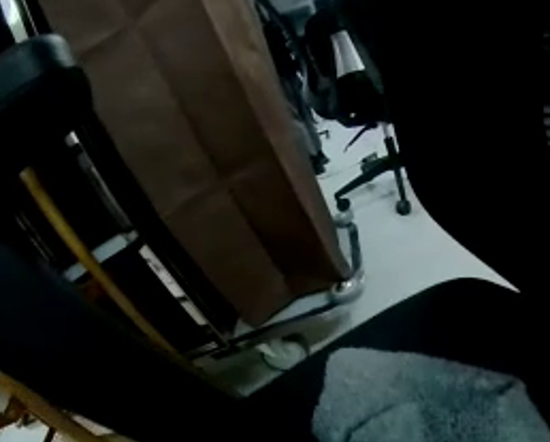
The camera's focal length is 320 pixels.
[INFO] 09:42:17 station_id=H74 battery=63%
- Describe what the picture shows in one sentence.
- A dim, tilted indoor view shows a large brown creased bag-like object on a metal frame, with a wheeled office chair base behind it on a pale floor and a grey cloth in the foreground.
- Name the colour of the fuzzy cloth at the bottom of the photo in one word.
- Grey
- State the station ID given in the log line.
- H74
- i need the depth for the point at [218, 250]
- About 0.664 metres.
- I want to know how far the brown bag located at [205, 92] is from the point at [259, 141].
- About 0.121 metres.
- The brown bag located at [205, 92] closer than 0.35 metres to the lens? Answer yes or no.
- No.
- whats closer to the camera the point at [244, 118] or the point at [322, 75]
- The point at [244, 118].
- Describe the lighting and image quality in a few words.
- Dim, dark and slightly blurry
